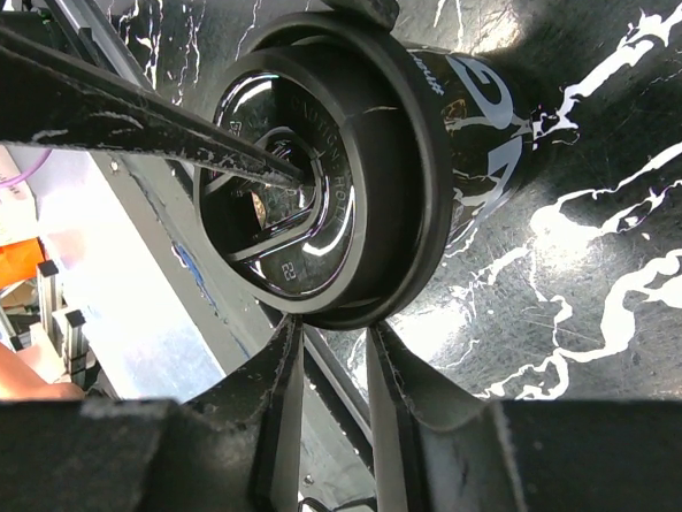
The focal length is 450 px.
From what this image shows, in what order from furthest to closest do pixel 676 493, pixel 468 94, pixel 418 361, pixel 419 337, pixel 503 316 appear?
pixel 419 337
pixel 503 316
pixel 468 94
pixel 418 361
pixel 676 493

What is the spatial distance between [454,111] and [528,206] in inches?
3.17

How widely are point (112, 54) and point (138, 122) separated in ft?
1.269

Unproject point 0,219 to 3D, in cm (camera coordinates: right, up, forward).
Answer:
(-55.1, 6.0, 72.6)

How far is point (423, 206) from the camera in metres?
0.107

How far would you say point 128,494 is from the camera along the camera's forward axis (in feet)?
0.105

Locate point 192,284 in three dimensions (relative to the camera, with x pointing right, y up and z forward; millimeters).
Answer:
(-139, -27, 421)

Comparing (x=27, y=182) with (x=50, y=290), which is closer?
(x=27, y=182)

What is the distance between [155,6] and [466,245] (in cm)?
28.5

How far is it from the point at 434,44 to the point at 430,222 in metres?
0.121

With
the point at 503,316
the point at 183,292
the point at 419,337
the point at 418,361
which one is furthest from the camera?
the point at 183,292

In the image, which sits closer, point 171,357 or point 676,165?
point 676,165

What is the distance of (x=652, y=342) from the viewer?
0.170m

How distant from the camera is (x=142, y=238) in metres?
0.469

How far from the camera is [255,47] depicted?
13.0 centimetres

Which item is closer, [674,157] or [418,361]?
[418,361]

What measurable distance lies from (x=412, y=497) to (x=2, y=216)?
2.866 feet

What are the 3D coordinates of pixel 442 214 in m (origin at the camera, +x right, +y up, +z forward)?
(0.024, 0.010, 0.106)

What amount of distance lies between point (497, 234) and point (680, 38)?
91mm

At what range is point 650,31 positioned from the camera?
142 millimetres

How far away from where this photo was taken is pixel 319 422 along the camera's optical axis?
0.352m

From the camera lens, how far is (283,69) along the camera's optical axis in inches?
4.28

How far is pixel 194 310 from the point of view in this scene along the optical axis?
17.15 inches
